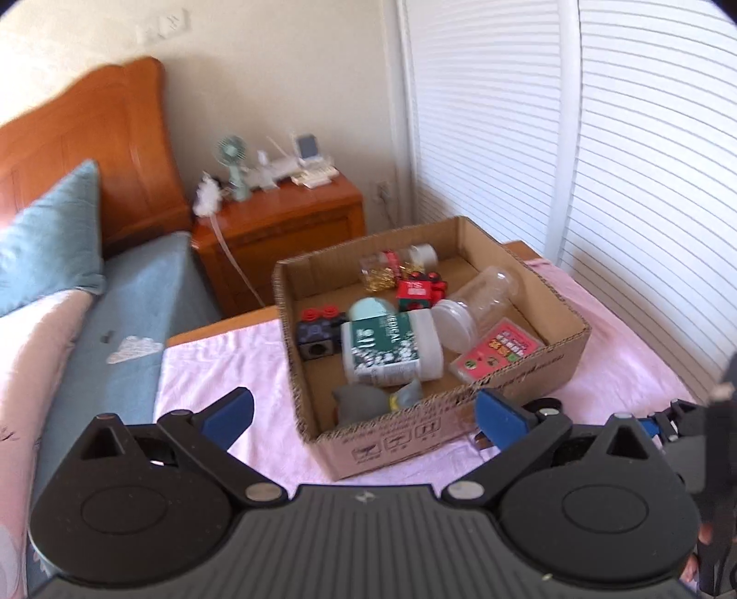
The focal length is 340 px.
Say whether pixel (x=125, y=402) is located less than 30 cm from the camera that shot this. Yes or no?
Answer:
No.
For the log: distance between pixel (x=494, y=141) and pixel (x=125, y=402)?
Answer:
100.3 cm.
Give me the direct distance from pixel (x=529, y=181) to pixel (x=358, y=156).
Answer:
72.9 cm.
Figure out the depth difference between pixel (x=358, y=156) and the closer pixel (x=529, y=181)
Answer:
52.5 cm.
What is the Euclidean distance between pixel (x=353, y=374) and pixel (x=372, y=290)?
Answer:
14.8 cm.
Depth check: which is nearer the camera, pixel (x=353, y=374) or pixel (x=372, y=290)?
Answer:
Pixel (x=353, y=374).
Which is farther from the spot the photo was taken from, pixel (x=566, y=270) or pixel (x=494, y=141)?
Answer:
Pixel (x=494, y=141).
